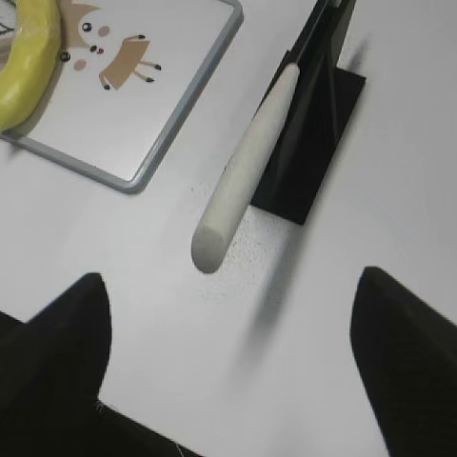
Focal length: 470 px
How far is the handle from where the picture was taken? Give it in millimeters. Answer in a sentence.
The depth of the handle is 236 mm.
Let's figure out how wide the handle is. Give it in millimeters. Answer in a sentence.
The estimated width of the handle is 19 mm.
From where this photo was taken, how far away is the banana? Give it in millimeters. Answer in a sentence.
The banana appears at a camera distance of 388 mm.
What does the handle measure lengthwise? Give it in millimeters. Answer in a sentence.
In the real world, the longest dimension of the handle is about 131 mm.
